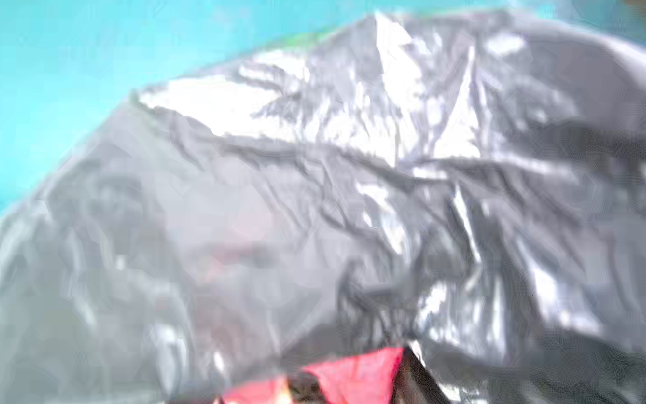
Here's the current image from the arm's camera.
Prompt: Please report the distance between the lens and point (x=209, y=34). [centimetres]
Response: 25 cm.

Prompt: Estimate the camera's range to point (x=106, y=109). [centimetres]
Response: 26 cm.

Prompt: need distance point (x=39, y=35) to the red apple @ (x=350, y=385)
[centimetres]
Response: 41 cm.

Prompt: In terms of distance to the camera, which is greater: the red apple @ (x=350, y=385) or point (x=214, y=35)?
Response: Point (x=214, y=35).

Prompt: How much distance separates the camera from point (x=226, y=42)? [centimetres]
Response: 25 cm.

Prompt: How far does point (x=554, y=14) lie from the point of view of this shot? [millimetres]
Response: 219 mm.

